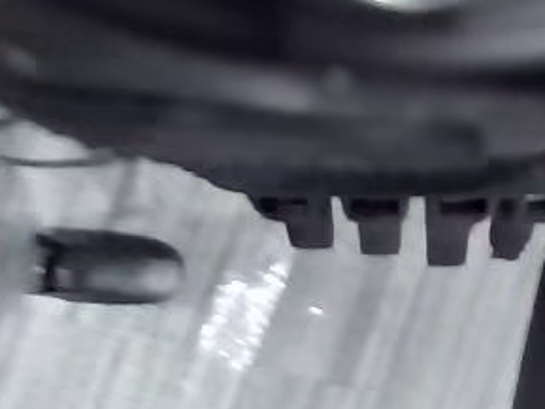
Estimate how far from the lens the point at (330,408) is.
The point at (330,408) lies at roughly 65.2 cm from the camera.
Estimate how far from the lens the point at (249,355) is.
The point at (249,355) lies at roughly 64.0 cm from the camera.
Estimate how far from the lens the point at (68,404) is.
The point at (68,404) lies at roughly 62.3 cm from the camera.
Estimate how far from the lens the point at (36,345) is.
The point at (36,345) lies at roughly 62.4 cm from the camera.
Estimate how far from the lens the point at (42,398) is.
The point at (42,398) lies at roughly 62.2 cm from the camera.
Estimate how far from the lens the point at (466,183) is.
The point at (466,183) lies at roughly 6.6 cm from the camera.
